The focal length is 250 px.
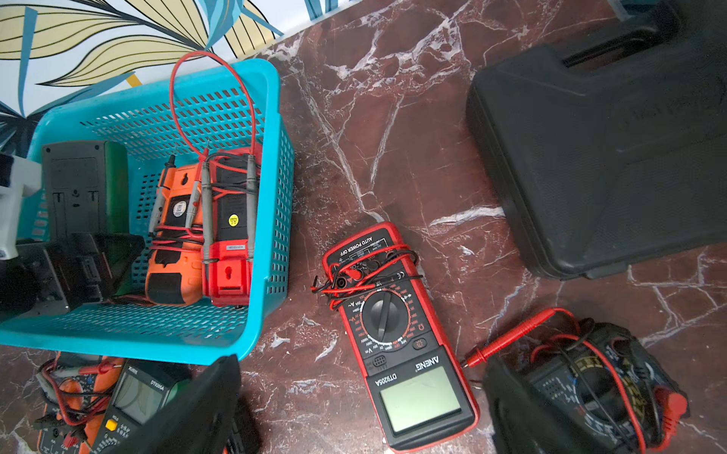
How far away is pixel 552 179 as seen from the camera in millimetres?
202

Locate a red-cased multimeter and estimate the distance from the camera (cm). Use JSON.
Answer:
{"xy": [230, 220], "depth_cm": 28.7}

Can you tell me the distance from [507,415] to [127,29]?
56.9cm

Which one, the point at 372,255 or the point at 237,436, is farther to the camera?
the point at 237,436

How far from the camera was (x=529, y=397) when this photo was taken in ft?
0.235

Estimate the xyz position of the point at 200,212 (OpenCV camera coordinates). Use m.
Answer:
(-0.189, -0.013, 0.308)

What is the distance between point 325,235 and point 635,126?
0.952 ft

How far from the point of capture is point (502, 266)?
0.258 meters

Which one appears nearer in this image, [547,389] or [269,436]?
[547,389]

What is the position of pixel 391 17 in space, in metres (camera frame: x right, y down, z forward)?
(0.048, -0.265, 0.351)

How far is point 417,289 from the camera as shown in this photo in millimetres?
242

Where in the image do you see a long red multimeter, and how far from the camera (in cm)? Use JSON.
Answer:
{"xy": [397, 346], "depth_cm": 23.8}

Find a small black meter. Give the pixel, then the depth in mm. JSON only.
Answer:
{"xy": [598, 384], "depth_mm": 192}

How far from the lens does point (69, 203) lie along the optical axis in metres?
0.298

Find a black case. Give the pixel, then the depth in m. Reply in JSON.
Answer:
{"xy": [609, 156], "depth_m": 0.195}

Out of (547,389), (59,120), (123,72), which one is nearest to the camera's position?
(547,389)

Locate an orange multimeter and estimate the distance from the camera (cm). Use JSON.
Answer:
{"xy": [172, 236], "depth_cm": 30.6}

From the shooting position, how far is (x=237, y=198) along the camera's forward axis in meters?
0.286

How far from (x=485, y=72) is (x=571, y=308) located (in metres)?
0.219

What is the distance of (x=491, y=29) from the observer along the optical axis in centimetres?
31.0

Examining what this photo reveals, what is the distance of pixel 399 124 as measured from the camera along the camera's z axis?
0.316 meters

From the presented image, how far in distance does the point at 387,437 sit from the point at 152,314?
0.285 m
